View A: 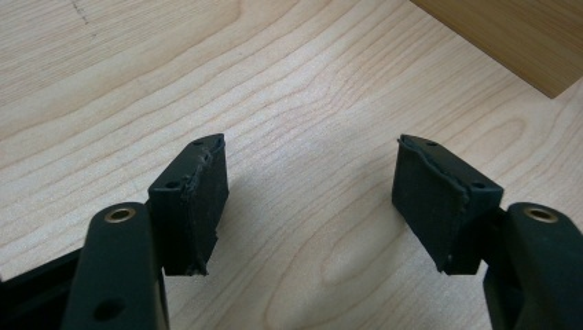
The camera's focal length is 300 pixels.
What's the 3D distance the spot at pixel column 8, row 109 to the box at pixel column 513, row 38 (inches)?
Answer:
Approx. 8.2 inches
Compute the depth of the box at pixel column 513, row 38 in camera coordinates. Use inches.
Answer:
Approx. 4.9 inches
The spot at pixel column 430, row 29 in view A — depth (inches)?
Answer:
Approx. 5.6 inches
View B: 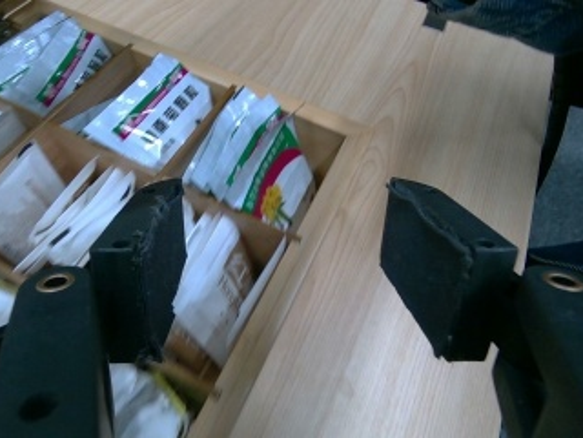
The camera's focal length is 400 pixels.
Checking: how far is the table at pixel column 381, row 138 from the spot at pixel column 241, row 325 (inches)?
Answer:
Approx. 8.3 inches
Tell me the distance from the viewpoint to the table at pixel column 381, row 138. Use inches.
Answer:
Approx. 12.3 inches
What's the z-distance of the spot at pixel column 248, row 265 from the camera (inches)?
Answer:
Approx. 7.5 inches
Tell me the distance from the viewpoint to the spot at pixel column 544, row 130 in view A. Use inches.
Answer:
Approx. 4.7 inches
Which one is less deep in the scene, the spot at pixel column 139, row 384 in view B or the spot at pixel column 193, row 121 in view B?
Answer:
The spot at pixel column 139, row 384 in view B
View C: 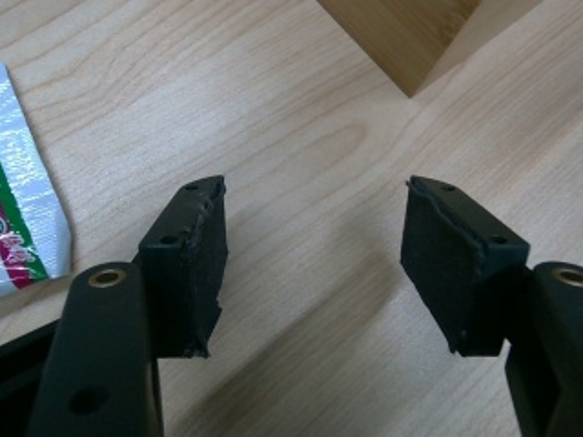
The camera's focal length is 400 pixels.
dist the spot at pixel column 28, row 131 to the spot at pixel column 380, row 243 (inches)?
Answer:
Approx. 4.0 inches
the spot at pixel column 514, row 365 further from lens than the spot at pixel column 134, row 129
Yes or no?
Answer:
No
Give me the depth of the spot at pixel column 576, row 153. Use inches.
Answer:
Approx. 5.2 inches
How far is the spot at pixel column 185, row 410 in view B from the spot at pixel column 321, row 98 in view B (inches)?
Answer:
Approx. 10.2 inches
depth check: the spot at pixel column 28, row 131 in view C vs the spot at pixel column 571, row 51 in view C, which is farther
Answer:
The spot at pixel column 571, row 51 in view C
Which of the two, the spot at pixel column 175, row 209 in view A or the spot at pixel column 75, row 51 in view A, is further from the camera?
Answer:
The spot at pixel column 75, row 51 in view A
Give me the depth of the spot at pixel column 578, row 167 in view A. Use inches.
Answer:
Approx. 4.4 inches
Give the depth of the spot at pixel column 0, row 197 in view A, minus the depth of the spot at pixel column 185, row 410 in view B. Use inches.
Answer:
-1.7 inches
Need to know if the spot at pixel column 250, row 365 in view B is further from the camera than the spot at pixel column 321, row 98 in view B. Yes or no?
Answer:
No
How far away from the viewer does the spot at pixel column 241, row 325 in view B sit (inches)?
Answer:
Approx. 6.0 inches
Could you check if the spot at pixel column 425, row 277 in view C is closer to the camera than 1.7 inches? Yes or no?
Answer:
No
